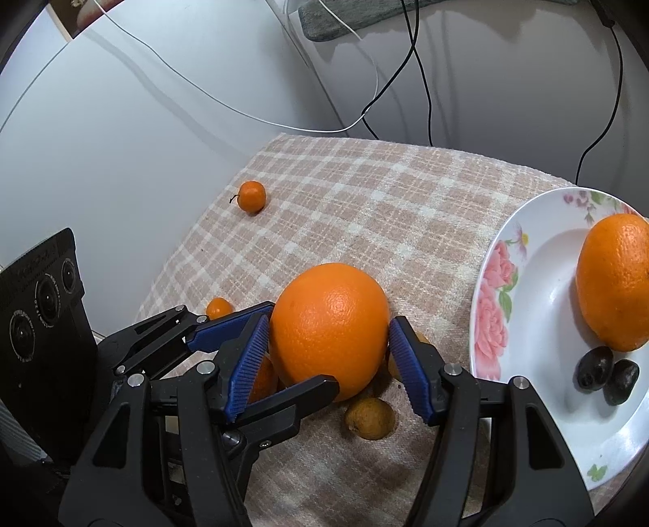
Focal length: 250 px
distance camera to the spot at pixel <138, 354> - 10 cm
distance camera to the spot at pixel <277, 366> - 12 cm
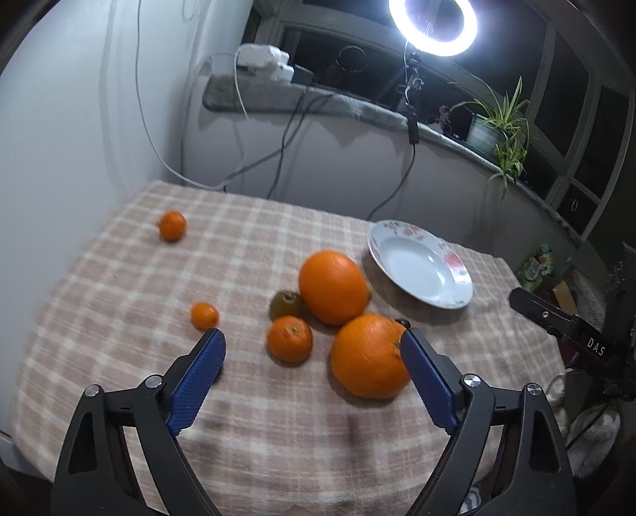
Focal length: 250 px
distance camera to the spot at pixel <114, 187> - 26 cm
distance camera to the spot at pixel <298, 211> - 39 cm
